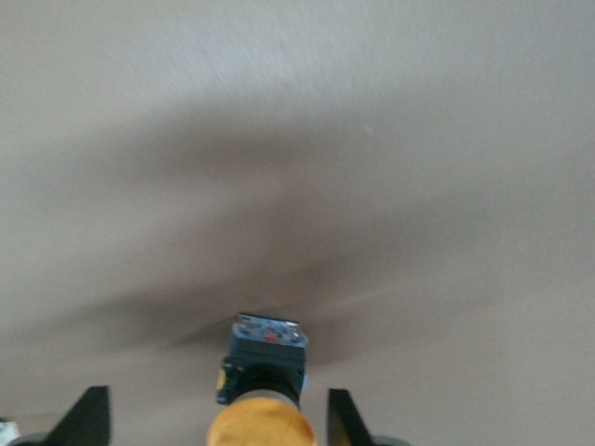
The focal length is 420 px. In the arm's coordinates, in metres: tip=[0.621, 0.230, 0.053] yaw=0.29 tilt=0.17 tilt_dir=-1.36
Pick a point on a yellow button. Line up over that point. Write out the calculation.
Yellow button: pixel (263, 438)
Spot straight below the gripper: (222, 404)
Gap right in the image ≈ 0.016 m
Gap up in the image ≈ 0.000 m
Image right, in the arm's axes = (cos(yaw), sin(yaw)) = (cos(0.29), sin(0.29)) = (0.958, 0.286)
Image up, in the arm's axes = (-sin(yaw), cos(yaw)) = (-0.286, 0.958)
Move = gap right · image right + gap up · image up = 0.016 · (0.958, 0.286) + 0.000 · (-0.286, 0.958) = (0.015, 0.005) m
Goal = tip + move = (0.621, 0.230) + (0.015, 0.005) = (0.636, 0.235) m
Length of the move = √(0.015² + 0.005²) = 0.016 m
Lined up to begin with (within 0.02 m)? 0.016 < 0.02, so yes
